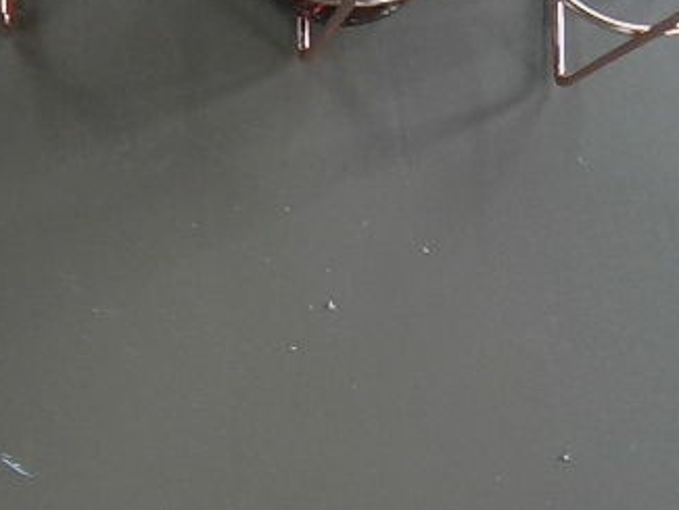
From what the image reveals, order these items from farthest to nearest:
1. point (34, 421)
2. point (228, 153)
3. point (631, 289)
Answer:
point (631, 289)
point (228, 153)
point (34, 421)

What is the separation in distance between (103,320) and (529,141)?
0.15 meters

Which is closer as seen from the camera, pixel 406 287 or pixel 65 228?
pixel 65 228

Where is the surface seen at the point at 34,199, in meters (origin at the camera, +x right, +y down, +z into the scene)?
(-0.091, -0.017, 0.296)

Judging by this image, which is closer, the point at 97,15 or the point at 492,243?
the point at 97,15

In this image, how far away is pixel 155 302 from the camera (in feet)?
0.99

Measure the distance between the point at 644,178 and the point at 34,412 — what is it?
0.719 feet

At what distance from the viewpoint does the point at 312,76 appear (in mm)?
319

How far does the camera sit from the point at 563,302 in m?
0.33

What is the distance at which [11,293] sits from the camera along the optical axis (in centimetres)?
29.2

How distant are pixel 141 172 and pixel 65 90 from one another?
0.108ft

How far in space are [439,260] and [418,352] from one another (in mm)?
32

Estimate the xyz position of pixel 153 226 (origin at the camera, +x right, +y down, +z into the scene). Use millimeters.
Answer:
(-57, -9, 303)

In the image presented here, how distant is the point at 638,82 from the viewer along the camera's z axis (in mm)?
347

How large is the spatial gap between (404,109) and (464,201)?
0.04m

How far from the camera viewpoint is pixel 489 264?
0.33m

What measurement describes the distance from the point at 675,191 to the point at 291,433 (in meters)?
0.16

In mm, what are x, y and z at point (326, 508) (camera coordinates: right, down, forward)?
(-4, 81, 308)

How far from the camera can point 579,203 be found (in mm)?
337

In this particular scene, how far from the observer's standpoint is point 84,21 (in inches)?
11.98

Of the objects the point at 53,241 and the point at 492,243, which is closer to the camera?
the point at 53,241

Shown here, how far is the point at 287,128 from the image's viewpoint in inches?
12.44

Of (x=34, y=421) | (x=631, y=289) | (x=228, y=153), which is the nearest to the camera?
(x=34, y=421)
